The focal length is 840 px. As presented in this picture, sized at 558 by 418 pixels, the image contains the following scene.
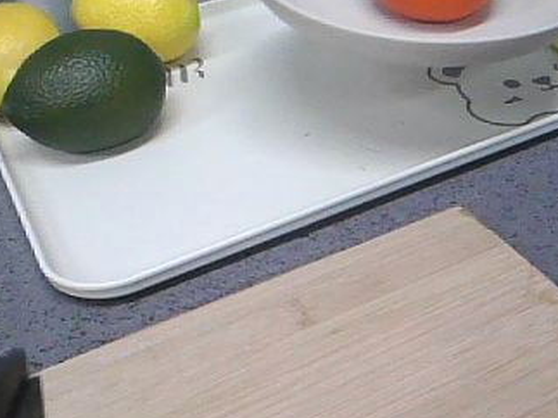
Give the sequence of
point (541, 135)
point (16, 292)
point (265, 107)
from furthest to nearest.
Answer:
point (265, 107) → point (541, 135) → point (16, 292)

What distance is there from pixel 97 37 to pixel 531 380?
28.9 centimetres

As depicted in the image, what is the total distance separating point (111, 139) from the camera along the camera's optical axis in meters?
0.465

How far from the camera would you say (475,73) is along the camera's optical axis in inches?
20.22

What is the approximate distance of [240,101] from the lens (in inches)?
20.26

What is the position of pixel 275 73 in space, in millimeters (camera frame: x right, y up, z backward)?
(-2, 87, -541)

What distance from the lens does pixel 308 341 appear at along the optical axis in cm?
33.3

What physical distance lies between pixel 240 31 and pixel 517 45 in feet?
0.820

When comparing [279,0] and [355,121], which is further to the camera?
[355,121]

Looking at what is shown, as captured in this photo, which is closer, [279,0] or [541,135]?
[279,0]

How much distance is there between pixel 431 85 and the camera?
1.664 feet

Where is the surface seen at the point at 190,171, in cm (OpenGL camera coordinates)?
(-4.7, 2.0, -45.8)

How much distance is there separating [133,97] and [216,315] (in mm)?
157

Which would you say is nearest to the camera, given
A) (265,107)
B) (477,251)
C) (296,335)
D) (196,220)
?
(296,335)

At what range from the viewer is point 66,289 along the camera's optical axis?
380 mm

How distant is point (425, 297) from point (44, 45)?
0.251 meters

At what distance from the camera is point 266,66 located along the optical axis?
0.548 meters

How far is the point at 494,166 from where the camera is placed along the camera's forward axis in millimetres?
441

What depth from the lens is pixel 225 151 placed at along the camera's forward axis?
472mm

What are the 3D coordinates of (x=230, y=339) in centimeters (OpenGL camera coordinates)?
(-1.9, -5.2, -33.8)

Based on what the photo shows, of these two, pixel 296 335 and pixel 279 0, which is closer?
pixel 296 335

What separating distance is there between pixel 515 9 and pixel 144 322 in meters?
0.259

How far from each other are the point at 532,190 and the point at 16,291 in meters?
0.254
